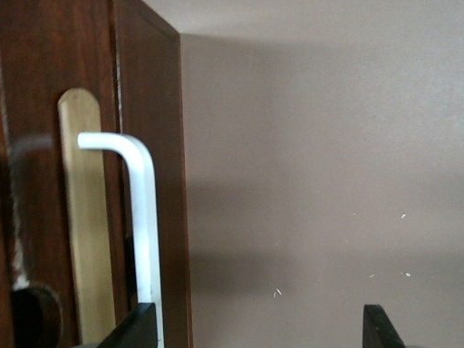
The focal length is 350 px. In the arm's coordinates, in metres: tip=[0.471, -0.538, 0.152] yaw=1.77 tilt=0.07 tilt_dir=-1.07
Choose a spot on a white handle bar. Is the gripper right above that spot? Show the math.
White handle bar: pixel (145, 232)
Going straight down, the gripper lands at: (283, 238)
Error right in the image ≈ -0.055 m
Error up in the image ≈ 0.043 m
Image right, in the arm's axes = (cos(yaw), sin(yaw)) = (cos(1.77), sin(1.77)) = (-0.198, 0.980)
Image up, in the arm's axes = (-sin(yaw), cos(yaw)) = (-0.980, -0.198)
Move = error right × image right + error up × image up = -0.055 × (-0.198, 0.980) + 0.043 × (-0.980, -0.198) = (-0.031, -0.062) m
New position = tip + move = (0.471, -0.538) + (-0.031, -0.062) = (0.440, -0.600) m
Length of the move = √((-0.031)² + (-0.062)²) = 0.069 m
Lined up (within 0.02 m)? 0.069 ≥ 0.02, so no
